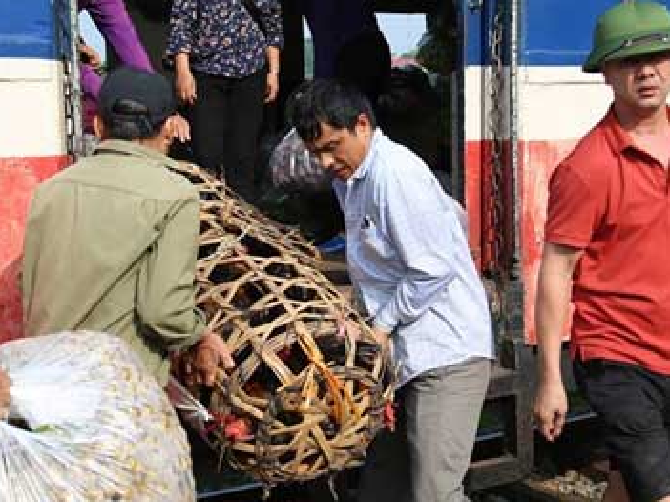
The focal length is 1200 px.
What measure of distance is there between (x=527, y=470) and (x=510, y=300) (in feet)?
2.15

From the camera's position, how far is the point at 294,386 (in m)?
3.23

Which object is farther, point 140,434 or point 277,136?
point 277,136

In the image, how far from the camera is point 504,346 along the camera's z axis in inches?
183

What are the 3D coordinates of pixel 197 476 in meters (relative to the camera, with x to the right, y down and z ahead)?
(-0.45, 0.74, 3.91)

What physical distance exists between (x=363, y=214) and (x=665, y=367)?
3.14 ft

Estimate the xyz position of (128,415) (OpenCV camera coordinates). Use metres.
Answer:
(-0.41, 0.33, 2.37)

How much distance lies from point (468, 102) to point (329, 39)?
1572 millimetres

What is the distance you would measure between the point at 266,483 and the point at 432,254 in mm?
811

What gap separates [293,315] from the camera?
3.34 metres

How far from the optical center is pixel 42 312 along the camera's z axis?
2942 millimetres

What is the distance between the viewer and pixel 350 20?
5939 mm

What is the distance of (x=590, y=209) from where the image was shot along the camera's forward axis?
10.6ft

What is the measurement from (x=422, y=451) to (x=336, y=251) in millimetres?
2052

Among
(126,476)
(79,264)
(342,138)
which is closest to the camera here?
(126,476)

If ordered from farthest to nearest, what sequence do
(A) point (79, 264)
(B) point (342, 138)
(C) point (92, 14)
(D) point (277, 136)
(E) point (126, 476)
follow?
(D) point (277, 136), (C) point (92, 14), (B) point (342, 138), (A) point (79, 264), (E) point (126, 476)

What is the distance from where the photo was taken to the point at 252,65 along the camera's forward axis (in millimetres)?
5148

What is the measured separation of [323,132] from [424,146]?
126 inches

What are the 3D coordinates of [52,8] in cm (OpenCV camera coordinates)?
(-84, -72, 355)

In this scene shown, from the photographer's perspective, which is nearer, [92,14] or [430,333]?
[430,333]

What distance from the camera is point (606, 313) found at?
3.30 metres

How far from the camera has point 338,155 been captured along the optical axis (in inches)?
139
